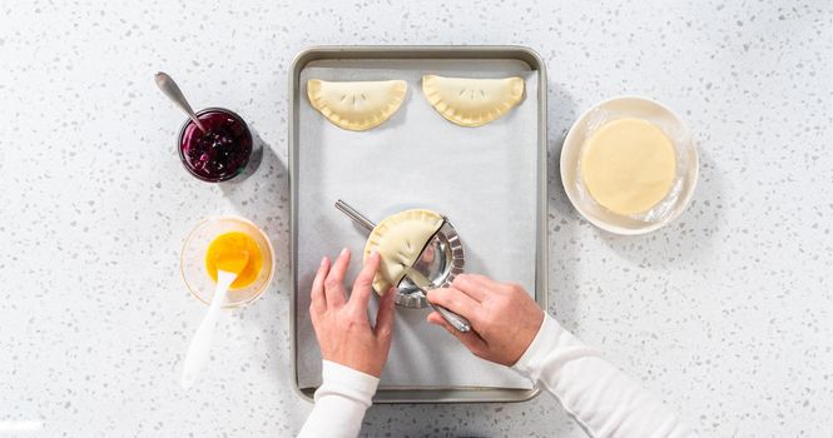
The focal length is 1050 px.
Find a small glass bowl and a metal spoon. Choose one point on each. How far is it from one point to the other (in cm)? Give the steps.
Small glass bowl: pixel (198, 260), depth ≈ 133.2 cm
Metal spoon: pixel (177, 96), depth ≈ 123.9 cm
Offset across the image ≈ 19.7 cm
Depth offset = 133.2 - 123.9 = 9.3 cm
Total distance = √(offset across the image² + depth offset²) = √(19.7² + 9.3²) = 21.8 cm
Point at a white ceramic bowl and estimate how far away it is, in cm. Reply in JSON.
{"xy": [618, 113], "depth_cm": 136.4}
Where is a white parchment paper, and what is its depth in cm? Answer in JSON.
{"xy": [422, 180], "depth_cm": 134.1}
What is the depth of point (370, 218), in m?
1.34
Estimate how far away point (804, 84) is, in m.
1.39
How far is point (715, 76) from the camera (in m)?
1.39
